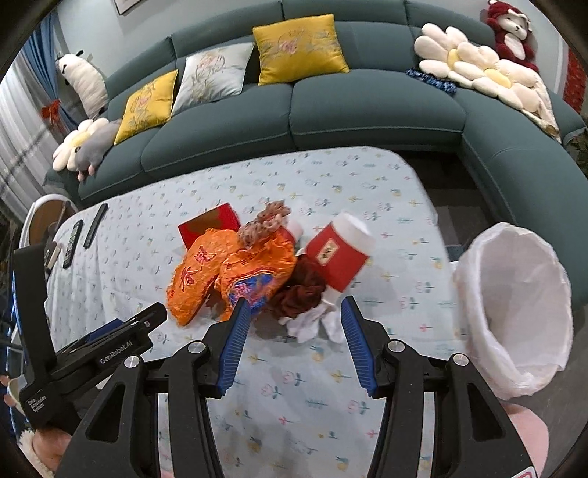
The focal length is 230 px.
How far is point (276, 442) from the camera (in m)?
0.182
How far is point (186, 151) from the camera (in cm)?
79.1
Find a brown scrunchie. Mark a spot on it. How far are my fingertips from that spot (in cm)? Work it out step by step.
Where the fingertips would meet: pixel (297, 310), depth: about 12.9 cm
Brown scrunchie: pixel (301, 294), depth: about 21.2 cm
Forward = object depth - fingertip depth = 21.2 - 12.9 = 8.3 cm
Right of the fingertips: about 0.4 cm
Down from the fingertips: about 0.8 cm
Distance = sqrt(forward^2 + right^2 + down^2) = sqrt(8.3^2 + 0.4^2 + 0.8^2) = 8.3 cm
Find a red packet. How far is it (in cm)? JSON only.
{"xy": [219, 218], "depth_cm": 32.8}
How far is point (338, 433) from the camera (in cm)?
17.9
